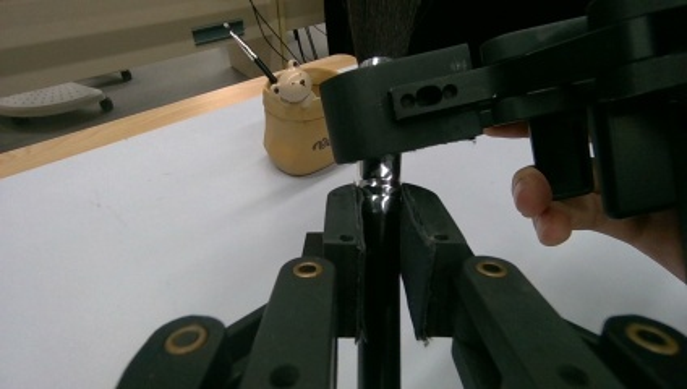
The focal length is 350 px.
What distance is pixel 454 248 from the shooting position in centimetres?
7.1

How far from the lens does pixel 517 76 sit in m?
0.087

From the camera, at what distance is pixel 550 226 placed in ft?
0.440

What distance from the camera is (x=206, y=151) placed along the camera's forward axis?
37.4cm

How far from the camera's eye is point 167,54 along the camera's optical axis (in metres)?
1.344

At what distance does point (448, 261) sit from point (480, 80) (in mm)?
48

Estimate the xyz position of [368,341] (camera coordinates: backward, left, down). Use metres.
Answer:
(-0.085, -0.006, 0.036)

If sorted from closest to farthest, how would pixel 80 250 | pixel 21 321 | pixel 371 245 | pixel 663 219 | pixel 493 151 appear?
1. pixel 371 245
2. pixel 663 219
3. pixel 21 321
4. pixel 80 250
5. pixel 493 151

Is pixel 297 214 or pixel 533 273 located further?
pixel 297 214

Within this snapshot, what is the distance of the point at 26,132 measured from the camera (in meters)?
1.520

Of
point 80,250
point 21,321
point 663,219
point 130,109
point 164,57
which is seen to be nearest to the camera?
point 663,219

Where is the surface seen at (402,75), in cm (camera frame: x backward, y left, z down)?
(-9.3, -1.5, -3.1)

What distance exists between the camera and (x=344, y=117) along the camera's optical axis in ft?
0.314

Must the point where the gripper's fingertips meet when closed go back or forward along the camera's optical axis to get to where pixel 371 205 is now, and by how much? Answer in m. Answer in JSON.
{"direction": "back", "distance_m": 0.024}

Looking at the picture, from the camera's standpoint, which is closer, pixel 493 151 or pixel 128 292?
pixel 128 292

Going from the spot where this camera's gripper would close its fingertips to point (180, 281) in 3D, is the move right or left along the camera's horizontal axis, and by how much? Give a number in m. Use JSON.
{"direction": "left", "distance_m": 0.127}

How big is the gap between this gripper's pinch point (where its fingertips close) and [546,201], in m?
0.063

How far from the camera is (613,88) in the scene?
3.13 inches

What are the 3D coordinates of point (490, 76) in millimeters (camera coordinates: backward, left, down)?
(-89, -37, -30)

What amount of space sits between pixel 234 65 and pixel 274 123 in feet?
6.333

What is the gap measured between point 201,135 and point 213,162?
6.0cm

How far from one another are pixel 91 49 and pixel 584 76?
151.4 cm

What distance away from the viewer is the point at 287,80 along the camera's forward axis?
0.277 meters

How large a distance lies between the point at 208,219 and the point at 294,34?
61.02 inches

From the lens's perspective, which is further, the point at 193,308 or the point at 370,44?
the point at 193,308

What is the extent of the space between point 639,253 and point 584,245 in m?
0.039

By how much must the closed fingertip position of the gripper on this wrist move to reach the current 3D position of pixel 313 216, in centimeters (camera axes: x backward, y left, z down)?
(-18.9, 3.6, 1.1)
